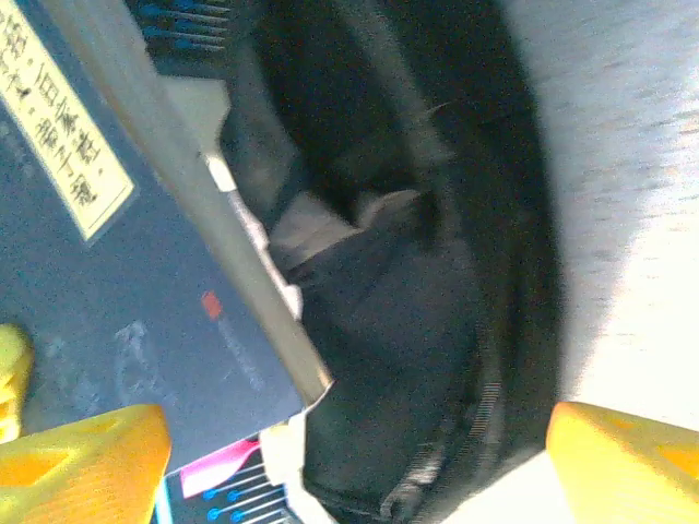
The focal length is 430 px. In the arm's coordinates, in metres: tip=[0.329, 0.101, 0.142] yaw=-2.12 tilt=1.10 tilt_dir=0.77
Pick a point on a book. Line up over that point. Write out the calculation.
Book: at (98, 273)
Spot straight below the gripper: (689, 317)
Offset right in the image ~ -0.083 m
Offset up in the image ~ 0.022 m
Image right, in the arm's axes = (cos(yaw), sin(yaw)) = (cos(-2.12), sin(-2.12)) = (-0.522, -0.853)
Image up, in the arm's axes = (-sin(yaw), cos(yaw)) = (0.853, -0.522)
Move = offset right * image right + offset up * image up = -0.083 * (-0.522, -0.853) + 0.022 * (0.853, -0.522) = (0.062, 0.059) m
Goal = tip + move = (0.329, 0.101) + (0.062, 0.059) = (0.391, 0.160) m
Distance to move = sqrt(0.062**2 + 0.059**2) = 0.086 m
Lined up before the move (within 0.02 m)? 0.086 >= 0.02, so no
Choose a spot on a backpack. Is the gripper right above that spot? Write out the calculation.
Backpack: at (437, 273)
Spot straight below the gripper: (689, 317)
Offset right in the image ~ -0.092 m
Offset up in the image ~ 0.002 m
Image right, in the arm's axes = (cos(yaw), sin(yaw)) = (cos(-2.12), sin(-2.12)) = (-0.522, -0.853)
Image up, in the arm's axes = (-sin(yaw), cos(yaw)) = (0.853, -0.522)
Move = offset right * image right + offset up * image up = -0.092 * (-0.522, -0.853) + 0.002 * (0.853, -0.522) = (0.050, 0.077) m
Goal = tip + move = (0.329, 0.101) + (0.050, 0.077) = (0.379, 0.178) m
Distance to move = sqrt(0.050**2 + 0.077**2) = 0.092 m
Lined up (within 0.02 m)? 0.092 >= 0.02, so no
